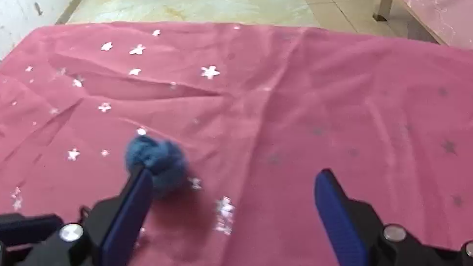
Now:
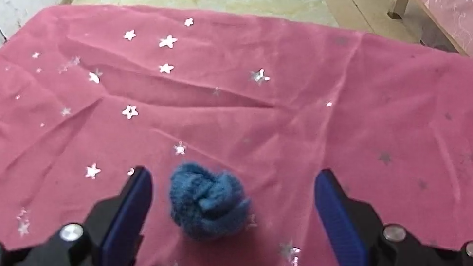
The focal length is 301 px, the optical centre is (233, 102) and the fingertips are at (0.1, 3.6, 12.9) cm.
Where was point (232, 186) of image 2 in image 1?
[170, 148]
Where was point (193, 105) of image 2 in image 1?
[156, 98]
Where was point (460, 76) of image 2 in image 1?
[402, 57]
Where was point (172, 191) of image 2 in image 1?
[125, 155]
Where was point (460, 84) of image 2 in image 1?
[401, 64]
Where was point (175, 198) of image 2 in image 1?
[127, 160]
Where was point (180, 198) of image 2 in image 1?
[131, 159]
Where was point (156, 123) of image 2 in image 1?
[125, 114]
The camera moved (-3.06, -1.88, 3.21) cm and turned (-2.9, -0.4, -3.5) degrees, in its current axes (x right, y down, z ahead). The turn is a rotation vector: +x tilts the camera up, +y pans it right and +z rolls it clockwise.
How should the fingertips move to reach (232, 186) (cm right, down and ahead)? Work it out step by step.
In image 1: (170, 148)
Lens distortion: small
Without the rotation = (170, 148) rotated by (2.9, 0.4, 3.5) degrees = (170, 129)
Disparity in x = 170 − 232 = -62 px
Pixels from centre = 170 − 233 = -63 px
Depth = (focal length × move right − pixels from centre × move ahead) ÷ disparity = (301 × (-3.06) − (-63) × 3.21) ÷ (-62) = (-921.06 − (-202.23)) ÷ (-62) = -718.83 ÷ (-62) = 11.6 cm
Right of the camera = (x − centre x) × depth ÷ focal length = (232 − 233) × 11.6 ÷ 301 = 0.0 cm
Down from the camera = (y − centre y) × depth ÷ focal length = (186 − 102) × 11.6 ÷ 301 = 3.2 cm
From the fingertips = (right, down, depth) − fingertips = (0.0, 3.2, 11.6) − (0.1, 3.6, 12.9) = (-0.1, -0.4, -1.3) cm
Is that point where the fingertips would close? yes
